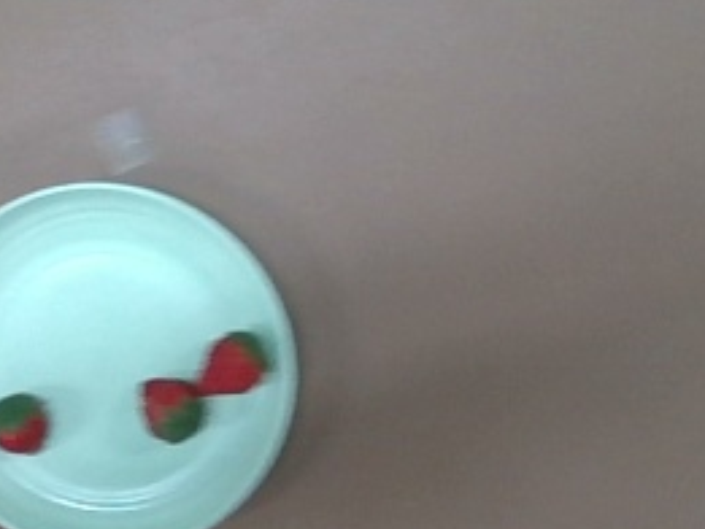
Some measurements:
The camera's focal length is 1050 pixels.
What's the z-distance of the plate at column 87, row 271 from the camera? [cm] approximately 53.8 centimeters
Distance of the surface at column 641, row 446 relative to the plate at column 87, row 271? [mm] approximately 304 millimeters
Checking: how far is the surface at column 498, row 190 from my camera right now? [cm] approximately 55.6 centimeters
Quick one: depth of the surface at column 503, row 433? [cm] approximately 57.1 centimeters
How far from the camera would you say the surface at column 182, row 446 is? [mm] approximately 553 millimeters
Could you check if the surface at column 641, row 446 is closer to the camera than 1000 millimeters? yes
